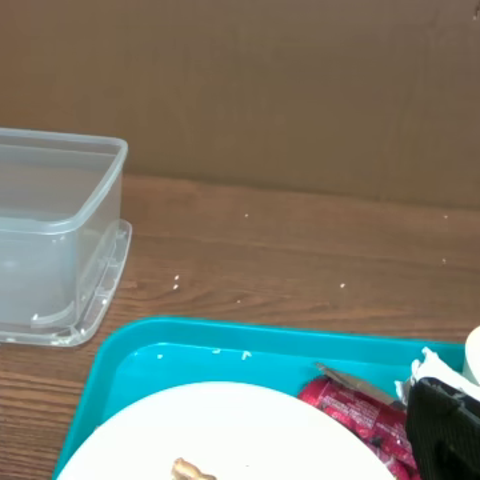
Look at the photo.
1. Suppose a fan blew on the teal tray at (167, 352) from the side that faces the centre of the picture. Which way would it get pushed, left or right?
left
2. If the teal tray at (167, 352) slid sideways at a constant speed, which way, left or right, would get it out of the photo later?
right
